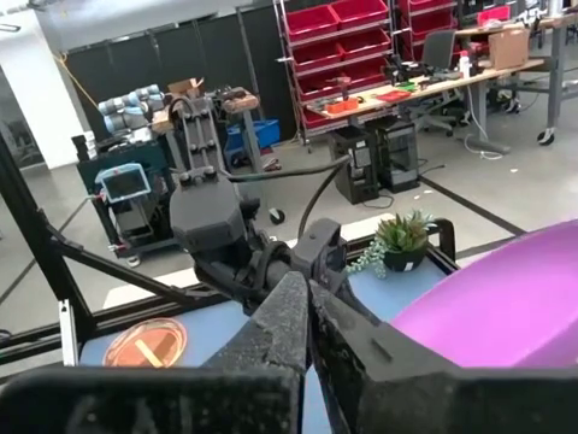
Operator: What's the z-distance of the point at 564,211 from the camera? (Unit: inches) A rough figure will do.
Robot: 93 in
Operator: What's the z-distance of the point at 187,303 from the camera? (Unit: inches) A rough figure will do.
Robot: 31 in
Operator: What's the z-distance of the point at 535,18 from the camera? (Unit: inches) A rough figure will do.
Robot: 115 in
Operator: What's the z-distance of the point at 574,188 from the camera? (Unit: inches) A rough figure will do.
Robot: 101 in
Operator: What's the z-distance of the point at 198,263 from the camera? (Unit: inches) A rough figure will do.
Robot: 14 in
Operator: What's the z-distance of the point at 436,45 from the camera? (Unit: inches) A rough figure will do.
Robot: 142 in
